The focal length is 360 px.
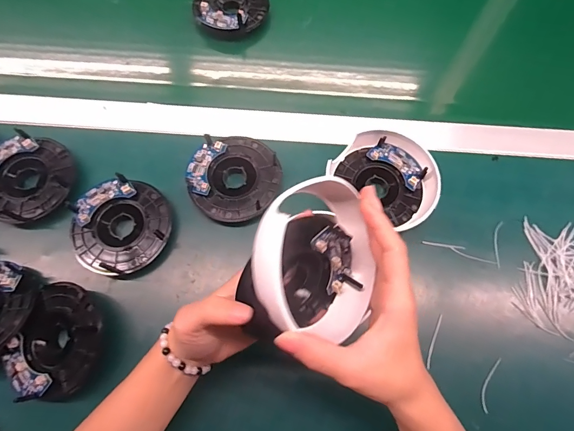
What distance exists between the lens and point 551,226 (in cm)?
39.3

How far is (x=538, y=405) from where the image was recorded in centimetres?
33.5

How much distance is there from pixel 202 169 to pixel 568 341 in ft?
1.370

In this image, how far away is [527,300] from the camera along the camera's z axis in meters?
0.367

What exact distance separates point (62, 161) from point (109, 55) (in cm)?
18.9

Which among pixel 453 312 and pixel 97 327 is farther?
pixel 453 312

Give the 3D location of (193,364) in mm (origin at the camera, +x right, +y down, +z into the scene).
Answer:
(-72, 115, 275)

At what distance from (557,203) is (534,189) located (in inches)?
1.14

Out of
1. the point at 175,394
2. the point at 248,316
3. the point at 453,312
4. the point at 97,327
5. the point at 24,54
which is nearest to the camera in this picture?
the point at 248,316

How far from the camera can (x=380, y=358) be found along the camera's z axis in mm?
219

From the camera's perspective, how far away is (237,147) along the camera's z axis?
40.5 cm

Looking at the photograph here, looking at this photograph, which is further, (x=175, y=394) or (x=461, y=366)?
(x=461, y=366)

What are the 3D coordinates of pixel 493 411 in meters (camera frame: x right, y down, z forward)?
(0.194, 0.185, 0.333)

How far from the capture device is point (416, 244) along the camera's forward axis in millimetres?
387

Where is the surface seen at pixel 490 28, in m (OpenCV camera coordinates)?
(0.476, -0.435, 0.826)

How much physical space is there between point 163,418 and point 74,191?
0.846ft

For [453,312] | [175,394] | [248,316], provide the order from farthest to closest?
1. [453,312]
2. [175,394]
3. [248,316]

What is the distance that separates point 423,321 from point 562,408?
0.146m

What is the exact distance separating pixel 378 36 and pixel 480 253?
6.075 ft

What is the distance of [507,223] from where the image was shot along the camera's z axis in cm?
39.3

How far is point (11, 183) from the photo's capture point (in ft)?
1.308

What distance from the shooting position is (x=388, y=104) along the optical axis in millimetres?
469

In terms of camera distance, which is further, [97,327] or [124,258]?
[124,258]
